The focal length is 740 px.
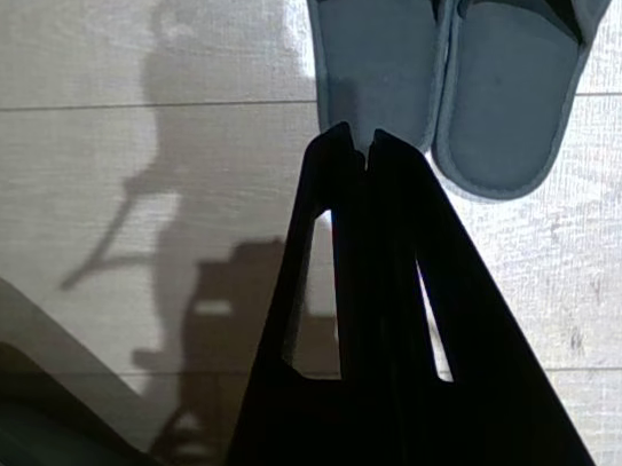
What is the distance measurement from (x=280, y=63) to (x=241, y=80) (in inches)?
1.14

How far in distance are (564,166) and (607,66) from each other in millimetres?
72

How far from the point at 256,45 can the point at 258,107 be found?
42 mm

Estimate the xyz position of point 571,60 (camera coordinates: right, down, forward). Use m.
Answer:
(0.167, -0.112, 0.468)

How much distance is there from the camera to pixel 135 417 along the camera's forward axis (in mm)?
560

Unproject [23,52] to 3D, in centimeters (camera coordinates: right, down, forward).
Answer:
(-19.7, -12.4, 49.7)

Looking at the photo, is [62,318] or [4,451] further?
[62,318]

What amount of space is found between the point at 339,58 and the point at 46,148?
21.4 centimetres

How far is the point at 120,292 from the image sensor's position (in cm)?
53.6

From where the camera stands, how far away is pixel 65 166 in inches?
20.30

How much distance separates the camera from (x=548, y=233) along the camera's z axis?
514 mm

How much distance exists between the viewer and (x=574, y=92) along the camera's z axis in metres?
0.480

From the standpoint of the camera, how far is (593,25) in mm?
467

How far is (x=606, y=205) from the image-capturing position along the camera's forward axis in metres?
0.507

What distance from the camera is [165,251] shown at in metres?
0.528

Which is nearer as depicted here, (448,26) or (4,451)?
(4,451)

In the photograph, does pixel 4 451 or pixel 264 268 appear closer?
pixel 4 451

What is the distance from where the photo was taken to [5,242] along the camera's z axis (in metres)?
0.530

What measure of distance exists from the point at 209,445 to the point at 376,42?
31.8cm

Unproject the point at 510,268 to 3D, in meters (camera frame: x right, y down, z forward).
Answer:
(0.139, 0.024, 0.520)

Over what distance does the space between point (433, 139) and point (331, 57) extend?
0.283 ft
